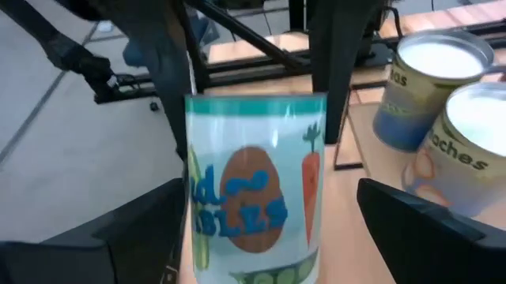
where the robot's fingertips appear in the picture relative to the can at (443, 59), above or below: Below
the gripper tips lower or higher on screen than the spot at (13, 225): Higher
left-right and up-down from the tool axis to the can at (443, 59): Right by 144mm, up by 48mm
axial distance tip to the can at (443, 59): 119mm
